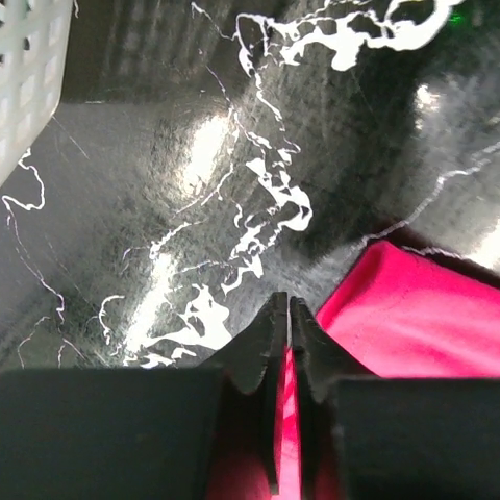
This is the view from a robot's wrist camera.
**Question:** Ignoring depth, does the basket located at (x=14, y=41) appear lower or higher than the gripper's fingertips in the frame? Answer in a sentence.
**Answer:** In the frame, the basket located at (x=14, y=41) appears higher than the gripper's fingertips.

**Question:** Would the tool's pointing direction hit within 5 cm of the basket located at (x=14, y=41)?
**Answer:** no

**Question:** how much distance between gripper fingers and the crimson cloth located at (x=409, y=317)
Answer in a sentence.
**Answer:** Measured at the fingertips, my distance to the crimson cloth is 4.6 cm.

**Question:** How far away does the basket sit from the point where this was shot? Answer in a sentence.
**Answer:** In this image, the depth of the basket is roughly 8.5 cm.

